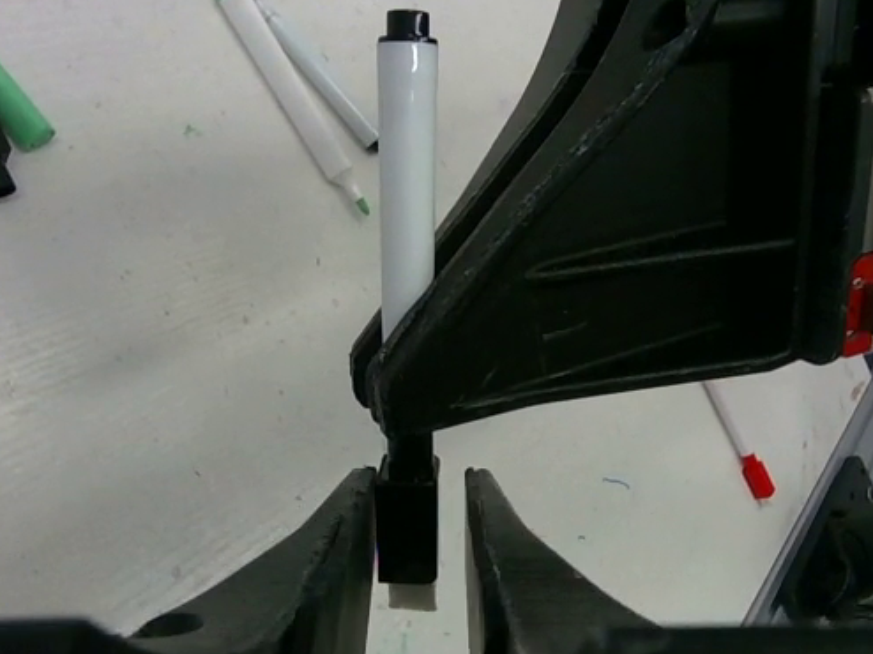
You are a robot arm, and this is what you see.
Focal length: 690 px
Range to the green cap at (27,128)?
8.6 inches
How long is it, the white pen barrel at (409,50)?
1.9 inches
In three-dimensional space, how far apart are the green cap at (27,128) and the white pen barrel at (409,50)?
6.9 inches
